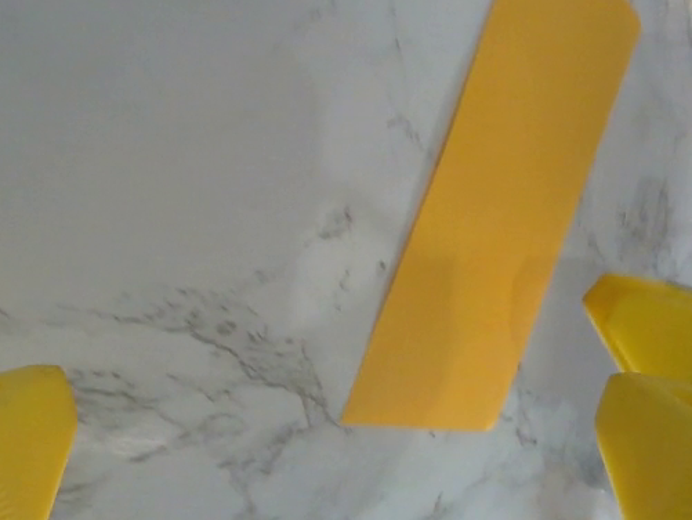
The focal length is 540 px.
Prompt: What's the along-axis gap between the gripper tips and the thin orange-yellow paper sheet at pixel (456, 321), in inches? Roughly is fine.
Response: For the fingertips to be even with the thin orange-yellow paper sheet at pixel (456, 321), the arm must advance 4 inches.

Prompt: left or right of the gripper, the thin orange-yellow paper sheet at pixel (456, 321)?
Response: To center on the thin orange-yellow paper sheet at pixel (456, 321), the arm must translate right.

